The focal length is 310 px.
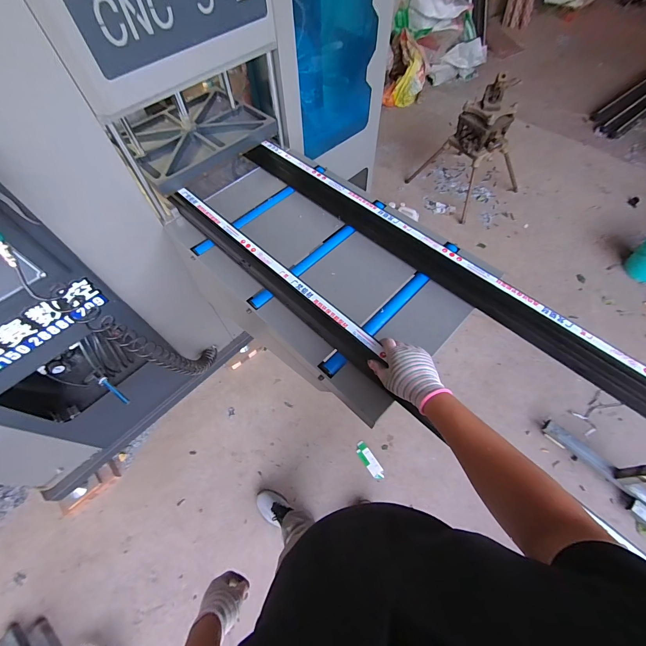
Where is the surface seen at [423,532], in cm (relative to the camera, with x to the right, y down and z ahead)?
(10.9, 22.8, 34.1)

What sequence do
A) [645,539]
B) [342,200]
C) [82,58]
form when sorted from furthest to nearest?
1. [645,539]
2. [342,200]
3. [82,58]

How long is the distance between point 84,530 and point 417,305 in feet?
5.524

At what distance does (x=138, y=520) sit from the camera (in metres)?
1.389

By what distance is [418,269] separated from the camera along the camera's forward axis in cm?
81.2

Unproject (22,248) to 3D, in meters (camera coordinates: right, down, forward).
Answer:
(-0.635, -0.156, 0.661)

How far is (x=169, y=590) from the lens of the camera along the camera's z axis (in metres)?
1.276

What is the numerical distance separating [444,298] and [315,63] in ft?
4.309

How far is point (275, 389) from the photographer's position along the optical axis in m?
1.641

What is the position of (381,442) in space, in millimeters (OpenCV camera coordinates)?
(281, 576, 1515)

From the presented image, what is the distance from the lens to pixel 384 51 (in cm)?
109.1

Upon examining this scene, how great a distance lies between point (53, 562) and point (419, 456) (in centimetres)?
163.8

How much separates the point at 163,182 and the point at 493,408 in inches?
66.43

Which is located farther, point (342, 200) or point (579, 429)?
point (579, 429)

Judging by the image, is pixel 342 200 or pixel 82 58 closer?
pixel 82 58

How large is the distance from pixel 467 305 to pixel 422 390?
0.319 metres

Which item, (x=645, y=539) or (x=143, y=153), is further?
(x=645, y=539)

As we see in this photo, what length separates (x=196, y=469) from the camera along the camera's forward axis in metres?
1.474

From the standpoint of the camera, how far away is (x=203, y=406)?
1599mm

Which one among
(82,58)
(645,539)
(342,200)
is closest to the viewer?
(82,58)

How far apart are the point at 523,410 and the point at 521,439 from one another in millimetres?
145

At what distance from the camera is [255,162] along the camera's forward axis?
3.428 ft

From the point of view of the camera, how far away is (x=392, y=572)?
330mm
